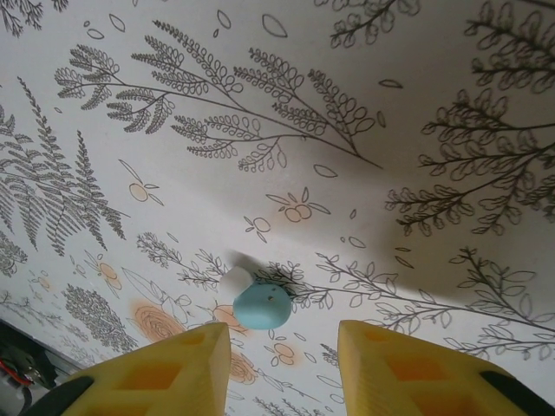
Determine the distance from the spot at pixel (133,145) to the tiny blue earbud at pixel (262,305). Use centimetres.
Straight line: 7.0 centimetres.
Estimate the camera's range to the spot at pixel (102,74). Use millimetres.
Somewhere near 105 millimetres.
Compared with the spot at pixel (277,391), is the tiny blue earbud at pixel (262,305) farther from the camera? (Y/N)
N
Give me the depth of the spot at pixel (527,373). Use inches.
I'd estimate 3.8 inches.
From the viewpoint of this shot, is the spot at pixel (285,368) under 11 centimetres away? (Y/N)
N
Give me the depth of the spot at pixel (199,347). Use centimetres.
7.5 centimetres from the camera.
